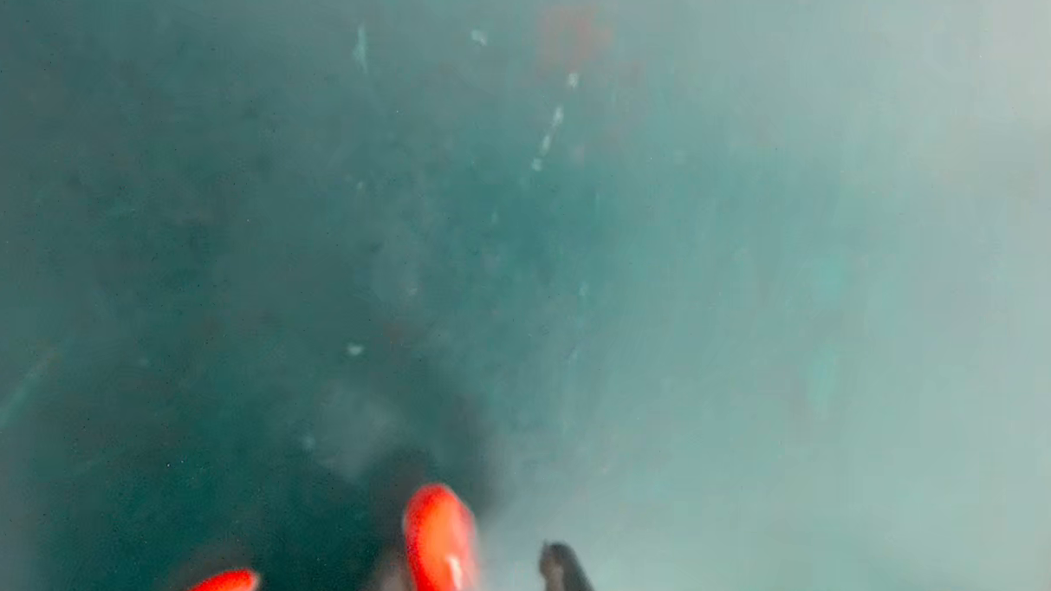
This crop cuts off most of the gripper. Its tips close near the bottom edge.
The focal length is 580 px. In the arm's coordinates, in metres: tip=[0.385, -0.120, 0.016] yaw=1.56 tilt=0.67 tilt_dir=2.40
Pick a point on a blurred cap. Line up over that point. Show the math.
Blurred cap: pixel (439, 566)
Spot straight below the gripper: (466, 581)
Gap right in the picture ≈ -0.004 m
Gap up in the picture ≈ 0.003 m
Picture right, in the arm's axes = (cos(yaw), sin(yaw)) = (cos(1.56), sin(1.56)) = (0.011, 1.000)
Picture up, in the arm's axes = (-sin(yaw), cos(yaw)) = (-1.000, 0.011)
Move = gap right · picture right + gap up · picture up = -0.004 · (0.011, 1.000) + 0.003 · (-1.000, 0.011) = (-0.003, -0.004) m
Target = tip + move = (0.385, -0.120) + (-0.003, -0.004) = (0.382, -0.124) m
Distance to move = √((-0.003)² + (-0.004)²) = 0.005 m
Lined up to begin with (within 0.02 m)? 0.005 < 0.02, so yes
